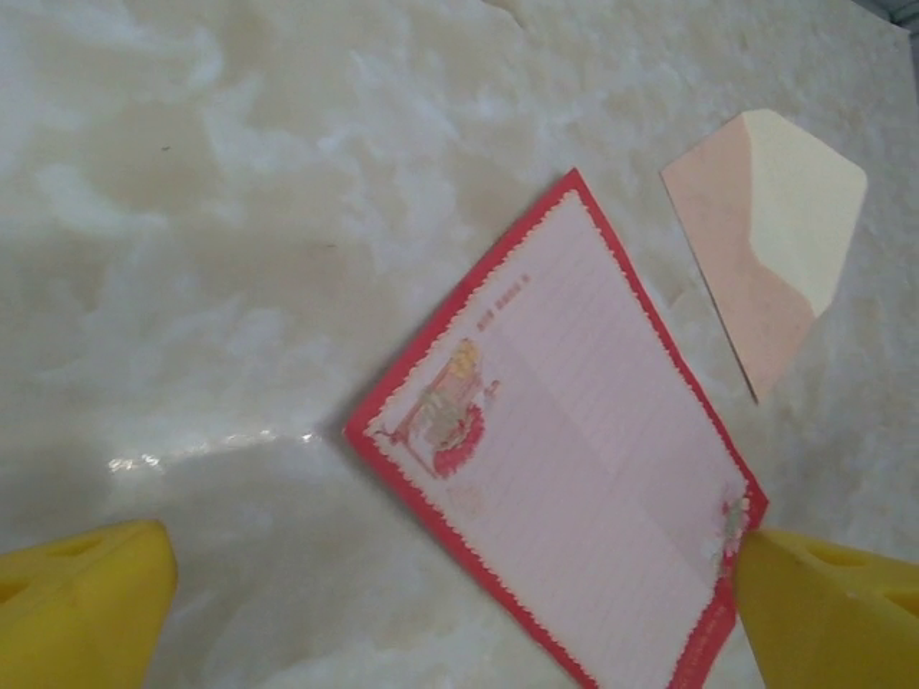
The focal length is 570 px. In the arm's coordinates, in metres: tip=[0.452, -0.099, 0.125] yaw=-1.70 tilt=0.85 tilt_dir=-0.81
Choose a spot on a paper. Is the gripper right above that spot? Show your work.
Paper: pixel (543, 427)
Going straight down, the gripper lands at: (257, 500)
Error right in the picture: about 0.125 m
Error up in the picture: about 0.026 m
Picture right, in the arm's axes = (cos(yaw), sin(yaw)) = (cos(-1.70), sin(-1.70)) = (-0.129, -0.992)
Picture up, in the arm's axes = (-sin(yaw), cos(yaw)) = (0.992, -0.129)
Move = error right * picture right + error up * picture up = 0.125 * (-0.129, -0.992) + 0.026 * (0.992, -0.129) = (0.010, -0.127) m
Target = tip + move = (0.452, -0.099) + (0.010, -0.127) = (0.462, -0.226) m
Length of the move = sqrt(0.010^2 + (-0.127)^2) = 0.127 m
Lined up (within 0.02 m)? 0.127 >= 0.02, so no
